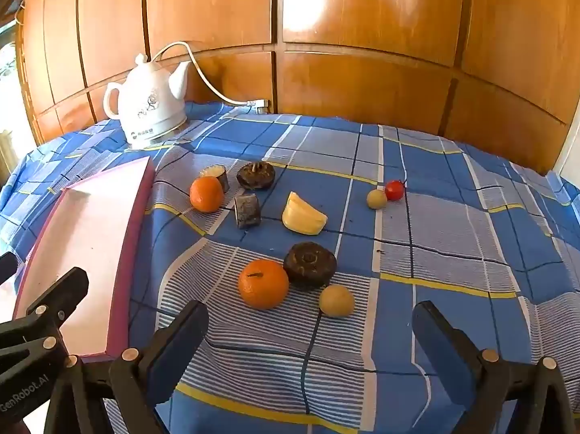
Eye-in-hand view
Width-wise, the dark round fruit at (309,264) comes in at 4cm.
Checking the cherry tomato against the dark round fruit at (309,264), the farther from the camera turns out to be the cherry tomato.
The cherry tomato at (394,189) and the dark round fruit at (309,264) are 16cm apart.
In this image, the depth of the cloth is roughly 24cm.
